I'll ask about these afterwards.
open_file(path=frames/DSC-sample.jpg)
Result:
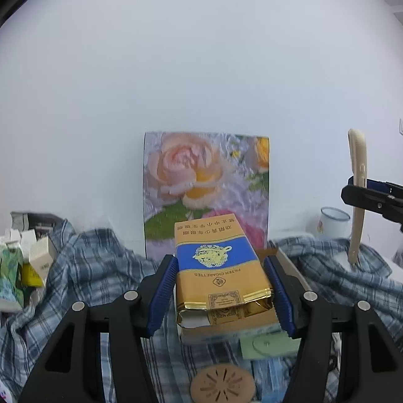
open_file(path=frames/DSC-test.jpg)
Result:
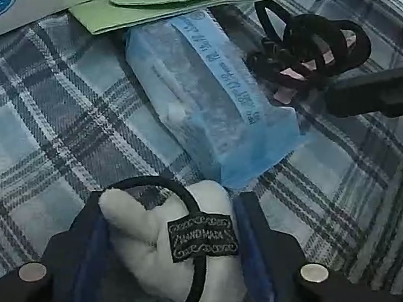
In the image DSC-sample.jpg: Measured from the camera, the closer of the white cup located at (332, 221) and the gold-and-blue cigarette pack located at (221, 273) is the gold-and-blue cigarette pack.
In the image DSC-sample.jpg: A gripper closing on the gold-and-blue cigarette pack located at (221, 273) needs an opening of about fifty millimetres.
